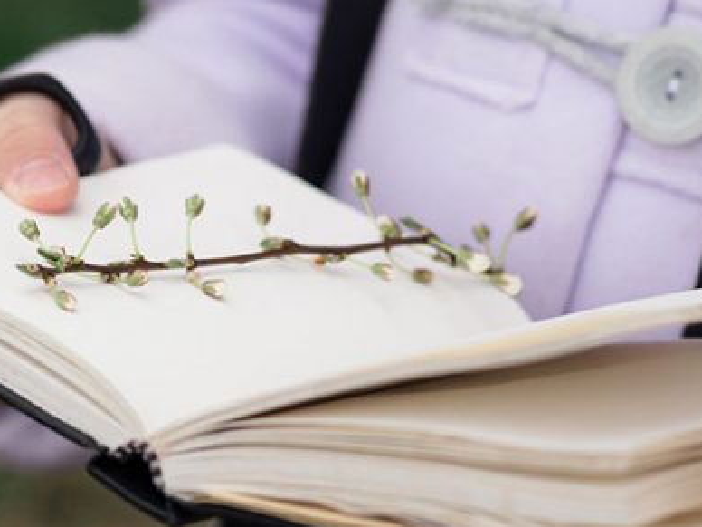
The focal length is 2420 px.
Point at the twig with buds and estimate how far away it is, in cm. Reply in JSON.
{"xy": [268, 250], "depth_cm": 67.9}
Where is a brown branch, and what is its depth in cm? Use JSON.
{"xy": [237, 258], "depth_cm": 67.3}
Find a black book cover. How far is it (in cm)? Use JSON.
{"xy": [142, 469], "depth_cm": 61.1}
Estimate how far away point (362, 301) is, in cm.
67.7
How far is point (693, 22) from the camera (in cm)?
69.1
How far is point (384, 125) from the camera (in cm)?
76.0
